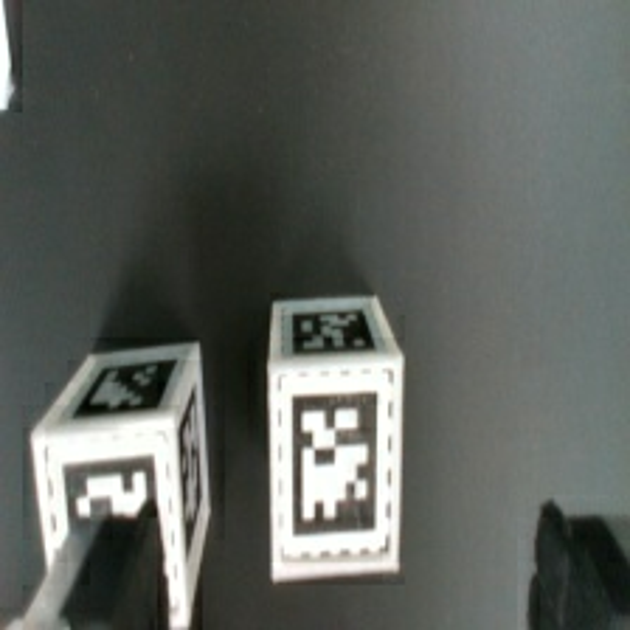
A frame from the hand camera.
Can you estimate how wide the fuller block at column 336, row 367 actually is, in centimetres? Approximately 2.9 centimetres.
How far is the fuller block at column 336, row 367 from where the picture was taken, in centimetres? 9.8 centimetres from the camera.
